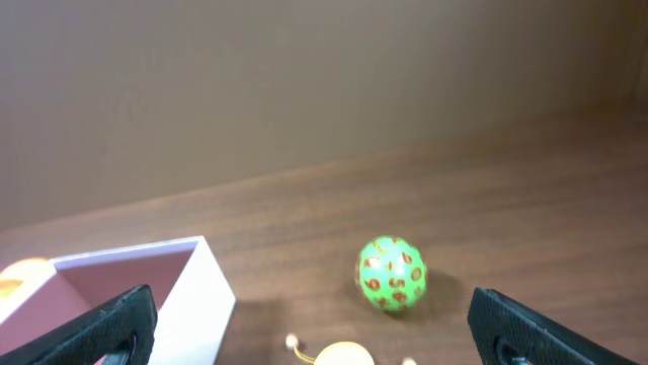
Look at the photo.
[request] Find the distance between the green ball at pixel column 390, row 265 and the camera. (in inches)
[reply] It's roughly 11.0 in from the lens.
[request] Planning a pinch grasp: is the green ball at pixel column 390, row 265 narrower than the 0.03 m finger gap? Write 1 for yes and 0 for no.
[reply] 0
